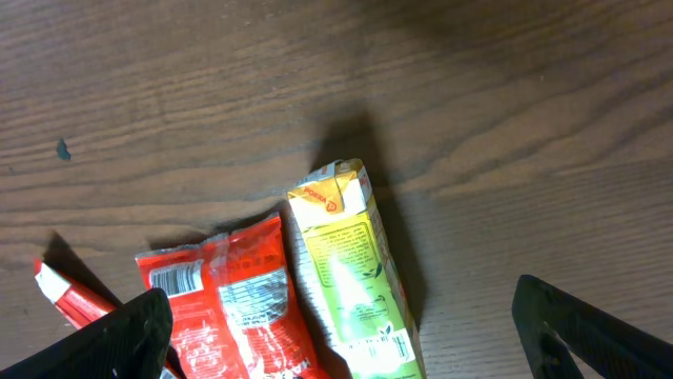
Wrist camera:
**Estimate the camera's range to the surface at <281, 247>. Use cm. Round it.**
About 22 centimetres.

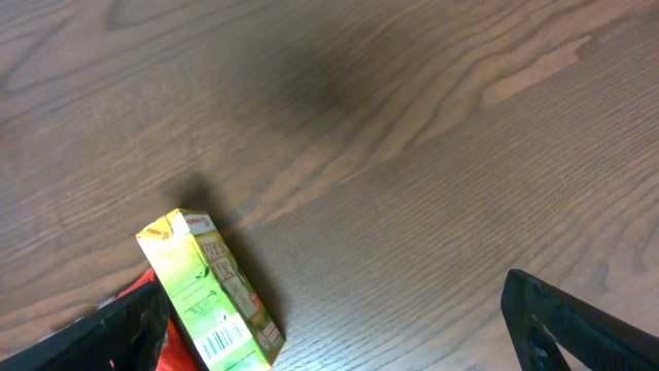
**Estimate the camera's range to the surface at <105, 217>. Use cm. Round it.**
About 31 centimetres.

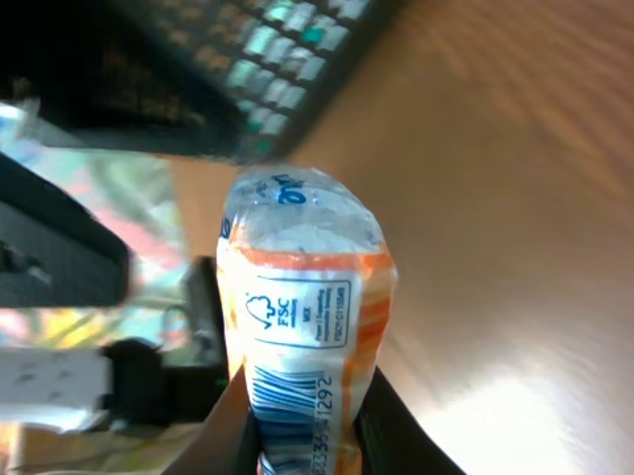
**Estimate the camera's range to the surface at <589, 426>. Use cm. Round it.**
About 25 centimetres.

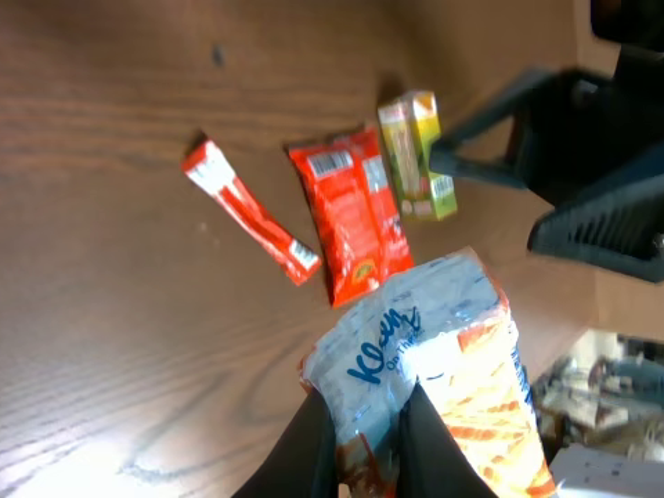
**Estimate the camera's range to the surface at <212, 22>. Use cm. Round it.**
About 38 centimetres.

